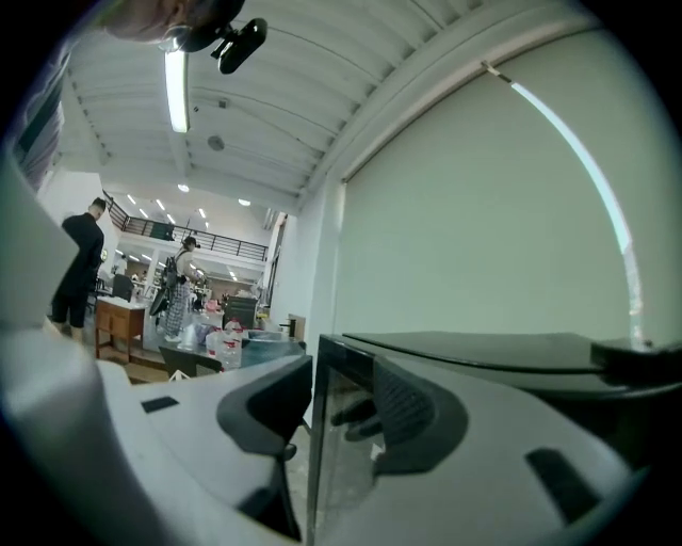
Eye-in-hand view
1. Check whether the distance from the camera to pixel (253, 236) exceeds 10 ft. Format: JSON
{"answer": true}
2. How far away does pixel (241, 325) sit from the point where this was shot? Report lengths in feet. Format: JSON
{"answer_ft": 7.2}
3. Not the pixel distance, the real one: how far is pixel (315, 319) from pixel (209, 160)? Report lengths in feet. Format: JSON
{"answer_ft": 8.5}
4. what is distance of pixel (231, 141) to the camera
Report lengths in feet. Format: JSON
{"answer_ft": 4.5}
